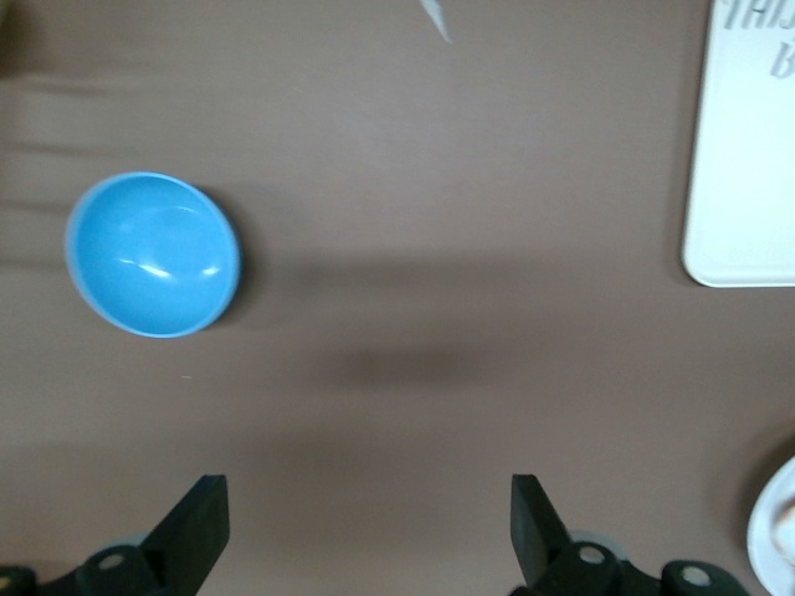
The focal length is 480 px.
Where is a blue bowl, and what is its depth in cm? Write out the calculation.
Location: (153, 253)
Edge pixels: (66, 255), (239, 255)
Span in pixels = 239 − 66 = 173 px
True span ≈ 13.9 cm
Distance from the camera = focal length × true span ÷ span in pixels = 480 × 13.9 ÷ 173 = 38.6 cm
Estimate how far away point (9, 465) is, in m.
0.48
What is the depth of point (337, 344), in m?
0.46
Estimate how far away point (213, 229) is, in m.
0.41
